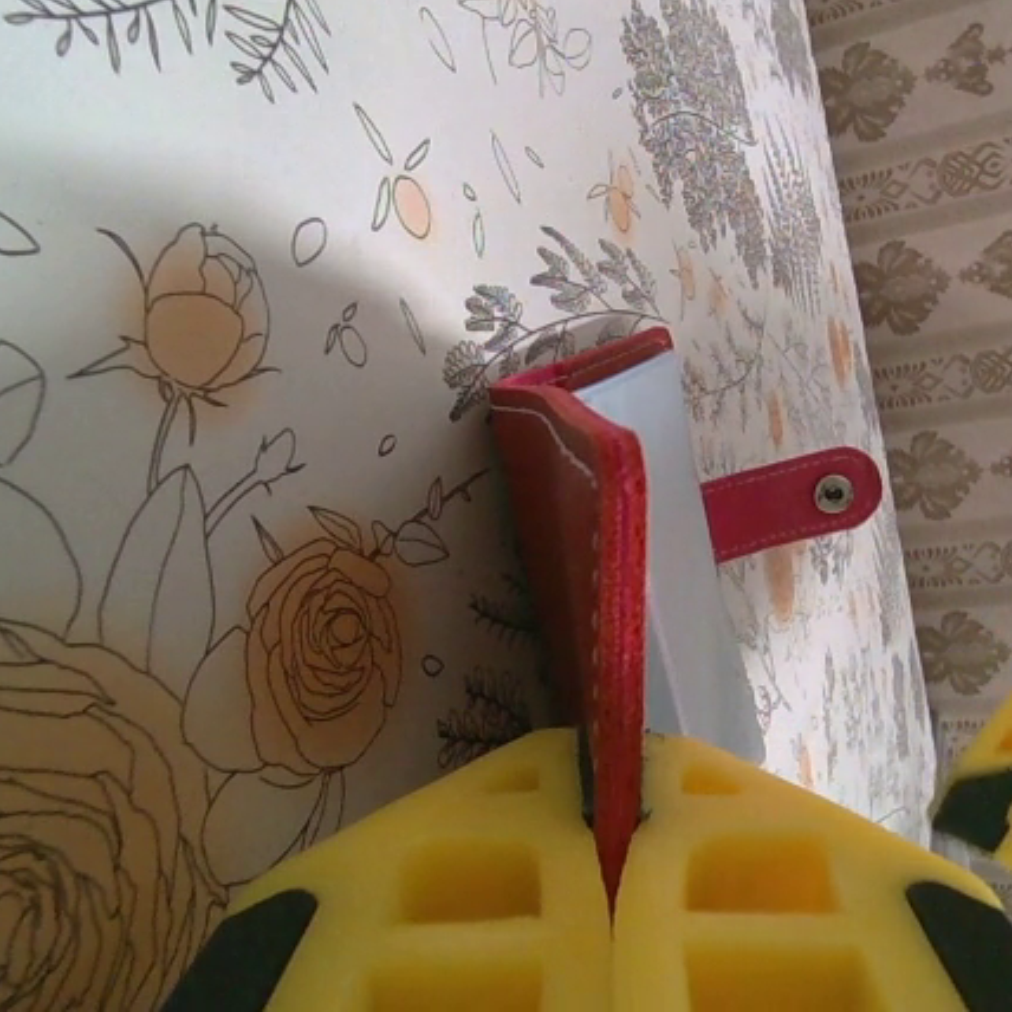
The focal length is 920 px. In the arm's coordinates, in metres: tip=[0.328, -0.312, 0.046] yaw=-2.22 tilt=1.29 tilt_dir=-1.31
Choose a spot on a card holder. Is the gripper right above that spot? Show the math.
Card holder: at (623, 528)
Spot straight below the gripper: (359, 792)
Offset right in the picture: about -0.026 m (measured parallel to the ground, though from here the point appears right of the landing spot)
Offset up in the picture: about 0.018 m
Picture right, in the arm's axes = (cos(yaw), sin(yaw)) = (cos(-2.22), sin(-2.22)) = (-0.605, -0.797)
Picture up, in the arm's axes = (-sin(yaw), cos(yaw)) = (0.797, -0.605)
Move = offset right * picture right + offset up * picture up = -0.026 * (-0.605, -0.797) + 0.018 * (0.797, -0.605) = (0.030, 0.010) m
Target = tip + move = (0.328, -0.312) + (0.030, 0.010) = (0.358, -0.302) m
Distance to move = sqrt(0.030^2 + 0.010^2) = 0.032 m
Lined up (within 0.02 m)? 0.032 >= 0.02, so no
